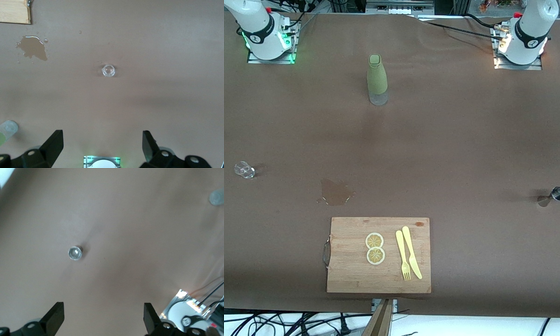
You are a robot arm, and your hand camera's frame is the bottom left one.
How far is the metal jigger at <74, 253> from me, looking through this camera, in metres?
0.595 m
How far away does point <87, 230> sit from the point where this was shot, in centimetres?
60.1 cm
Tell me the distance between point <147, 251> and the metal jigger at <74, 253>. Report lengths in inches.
13.5 in
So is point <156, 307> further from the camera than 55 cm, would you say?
yes
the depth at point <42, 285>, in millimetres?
606 mm
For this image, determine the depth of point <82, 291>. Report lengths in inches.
25.2 in
